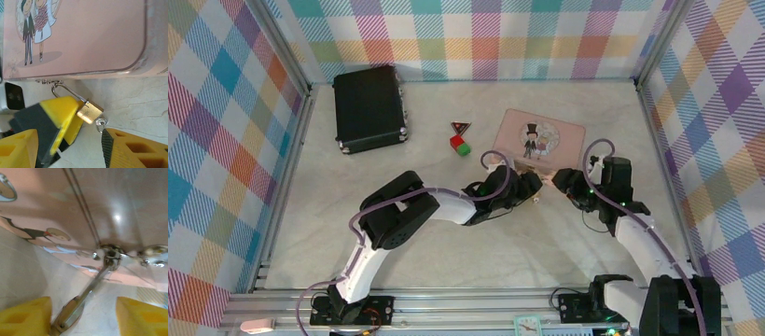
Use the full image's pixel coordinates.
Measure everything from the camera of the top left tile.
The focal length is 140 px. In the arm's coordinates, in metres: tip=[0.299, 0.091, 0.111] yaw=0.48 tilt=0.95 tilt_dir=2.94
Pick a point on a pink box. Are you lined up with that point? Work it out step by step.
Pink box: at (86, 35)
Spot straight below the gripper: (132, 118)
Gap right in the image ≈ 0.008 m (as if seen from straight overhead; perspective puts the point's pixel left of the landing spot)
Gap up in the image ≈ 0.071 m
Image right, in the arm's axes = (cos(yaw), sin(yaw)) = (cos(0.48), sin(0.48)) = (0.887, 0.462)
Image up, in the arm's axes = (-sin(yaw), cos(yaw)) = (-0.462, 0.887)
Move = gap right × image right + gap up × image up = 0.008 × (0.887, 0.462) + 0.071 × (-0.462, 0.887) = (-0.026, 0.067) m
New position = tip + move = (0.299, 0.091) + (-0.026, 0.067) = (0.273, 0.158) m
Length of the move = √((-0.026)² + 0.067²) = 0.072 m
Lined up (within 0.02 m)? 0.072 ≥ 0.02, so no
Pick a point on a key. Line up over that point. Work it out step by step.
Key: at (100, 123)
Spot straight below the gripper: (132, 118)
Gap right in the image ≈ -0.044 m
Gap up in the image ≈ -0.012 m
Image right, in the arm's axes = (cos(yaw), sin(yaw)) = (cos(0.48), sin(0.48)) = (0.887, 0.462)
Image up, in the arm's axes = (-sin(yaw), cos(yaw)) = (-0.462, 0.887)
Move = gap right × image right + gap up × image up = -0.044 × (0.887, 0.462) + (-0.012) × (-0.462, 0.887) = (-0.033, -0.031) m
New position = tip + move = (0.299, 0.091) + (-0.033, -0.031) = (0.266, 0.060) m
Length of the move = √((-0.033)² + (-0.031)²) = 0.045 m
Already lined up (within 0.02 m)? 0.045 ≥ 0.02, so no
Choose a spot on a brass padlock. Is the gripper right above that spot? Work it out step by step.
Brass padlock: at (89, 112)
Spot straight below the gripper: (132, 118)
Gap right in the image ≈ -0.048 m
Gap up in the image ≈ 0.005 m
Image right, in the arm's axes = (cos(yaw), sin(yaw)) = (cos(0.48), sin(0.48)) = (0.887, 0.462)
Image up, in the arm's axes = (-sin(yaw), cos(yaw)) = (-0.462, 0.887)
Move = gap right × image right + gap up × image up = -0.048 × (0.887, 0.462) + 0.005 × (-0.462, 0.887) = (-0.045, -0.018) m
New position = tip + move = (0.299, 0.091) + (-0.045, -0.018) = (0.254, 0.073) m
Length of the move = √((-0.045)² + (-0.018)²) = 0.048 m
Lined up (within 0.02 m)? 0.048 ≥ 0.02, so no
